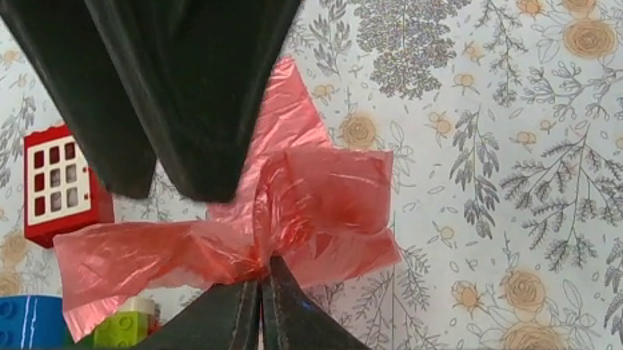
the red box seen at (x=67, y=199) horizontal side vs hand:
left
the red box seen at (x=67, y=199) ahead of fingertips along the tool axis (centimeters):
18.5
